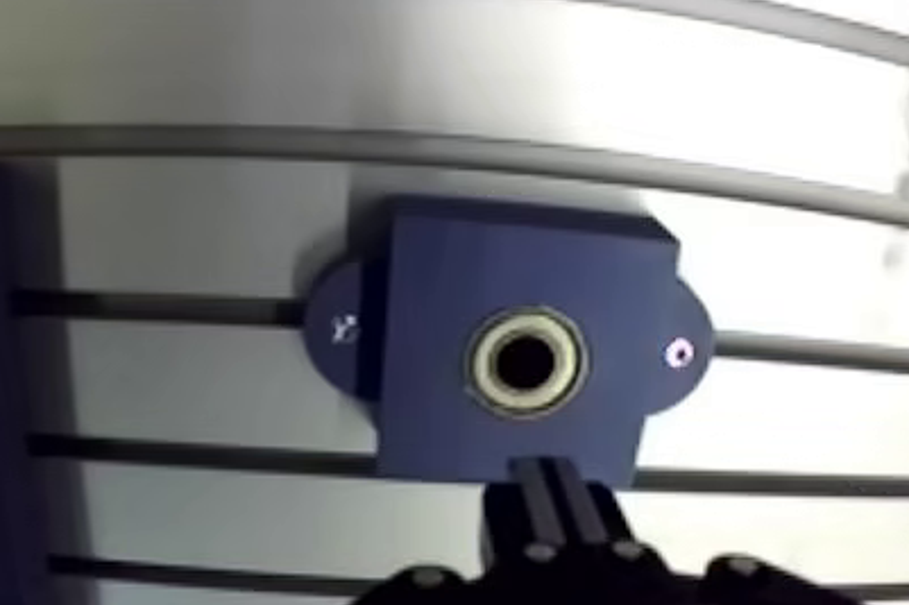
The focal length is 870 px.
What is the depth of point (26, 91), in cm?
21.6
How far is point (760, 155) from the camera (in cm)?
22.4
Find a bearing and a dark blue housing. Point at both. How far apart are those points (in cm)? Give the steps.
Bearing: at (529, 363), depth ~ 23.0 cm
Dark blue housing: at (431, 291), depth ~ 22.0 cm
Gap in the image plane ~ 3.2 cm
Depth gap = 23.0 - 22.0 = 1.0 cm
Straight-line distance = sqrt(gap in the image plane**2 + depth gap**2) = sqrt(3.2**2 + 1.0**2) = 3.4 cm
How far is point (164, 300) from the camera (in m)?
0.253
